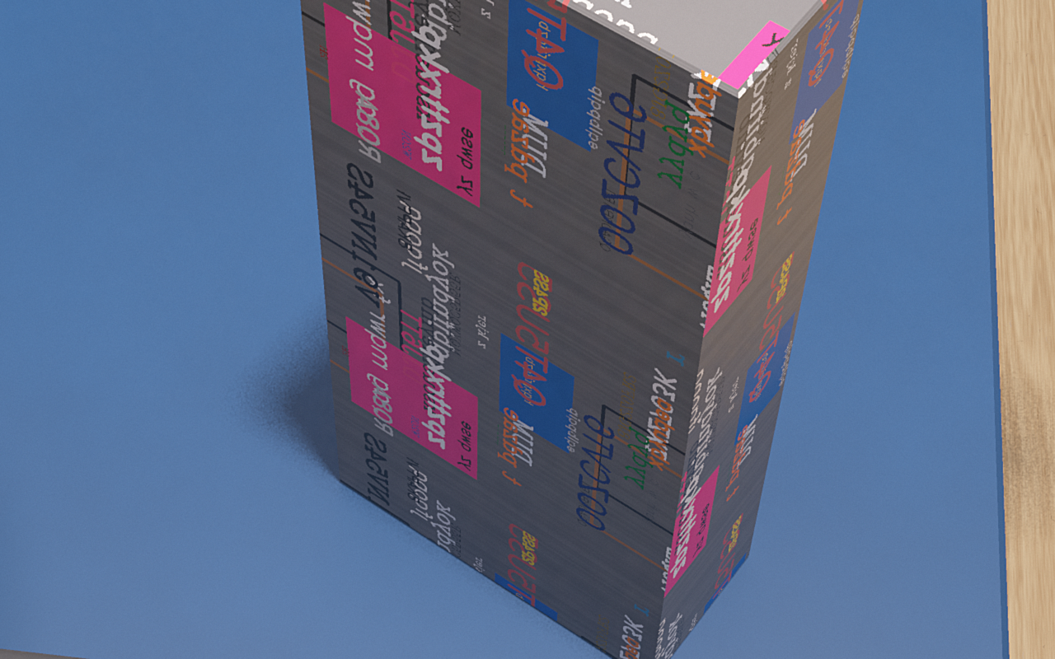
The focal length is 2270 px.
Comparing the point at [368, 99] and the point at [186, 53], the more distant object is the point at [186, 53].
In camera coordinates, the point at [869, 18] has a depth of 61.0 centimetres.
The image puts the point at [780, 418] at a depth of 53.4 centimetres.
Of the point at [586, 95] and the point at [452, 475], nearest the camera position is the point at [586, 95].
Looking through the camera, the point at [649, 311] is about 39.2 centimetres away.
